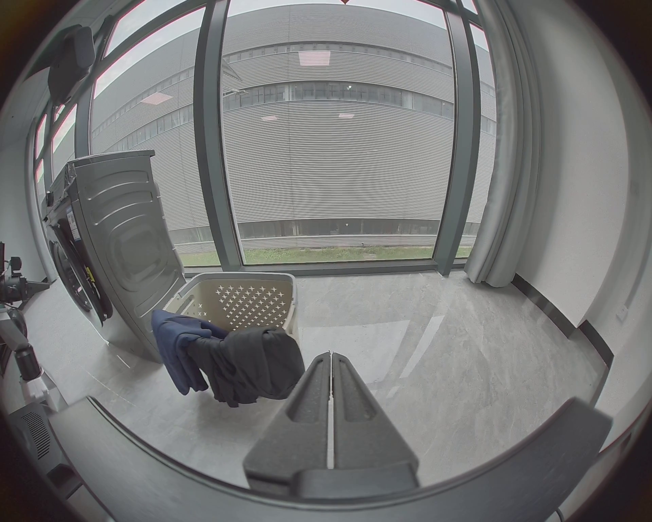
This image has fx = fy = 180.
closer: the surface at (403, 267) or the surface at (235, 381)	surface at (235, 381)
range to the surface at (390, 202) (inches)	41
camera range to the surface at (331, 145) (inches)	35
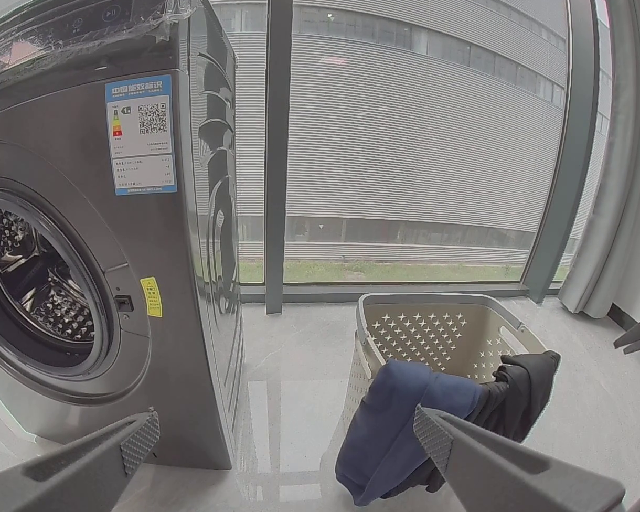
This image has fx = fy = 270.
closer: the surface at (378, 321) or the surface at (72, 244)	surface at (72, 244)
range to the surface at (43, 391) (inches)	13
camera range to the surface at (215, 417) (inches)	15
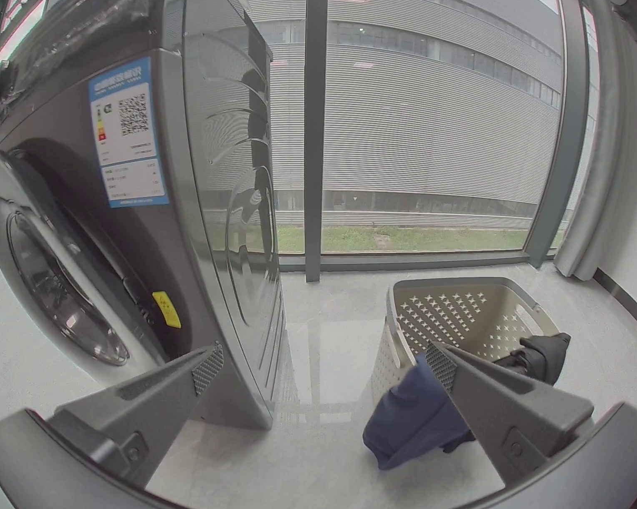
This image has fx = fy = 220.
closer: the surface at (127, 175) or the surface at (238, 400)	surface at (127, 175)
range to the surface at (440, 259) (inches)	44
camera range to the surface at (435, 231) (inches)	43
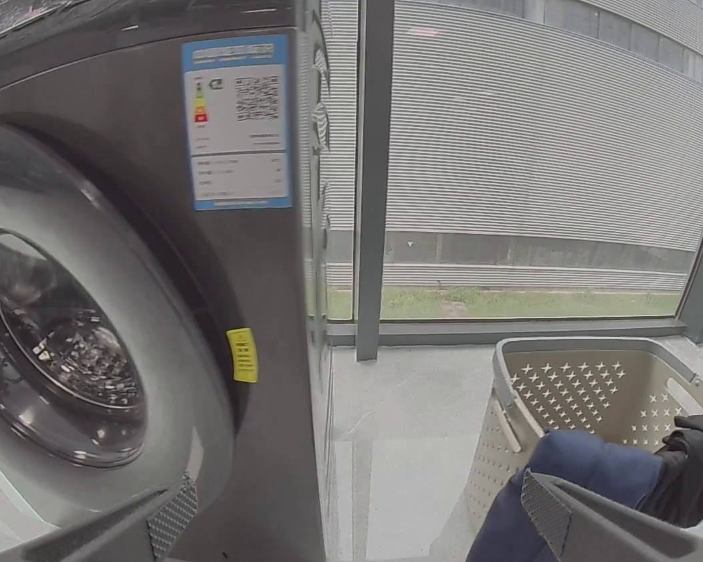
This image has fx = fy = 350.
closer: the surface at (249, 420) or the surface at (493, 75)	surface at (249, 420)
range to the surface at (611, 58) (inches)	33
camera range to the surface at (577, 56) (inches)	34
